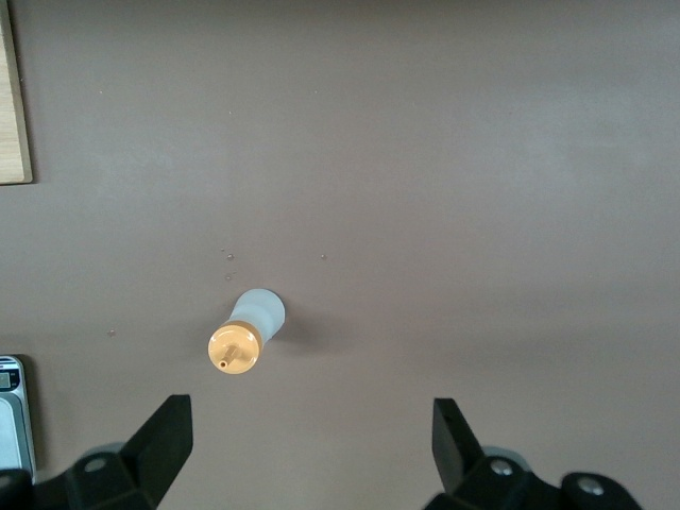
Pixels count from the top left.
1. Checking: how far is the bottle at (248, 333) from pixel (205, 386) (m)?
Around 0.23 m, point to point.
2. Checking: how far is pixel (74, 400) from pixel (139, 357) (m)?
Around 0.12 m, point to point.
3. Checking: how far is pixel (228, 197) from pixel (204, 30) (m)?
Around 0.22 m, point to point.
4. Checking: how far is pixel (159, 375) from pixel (368, 339) (m)?
Around 0.31 m, point to point.
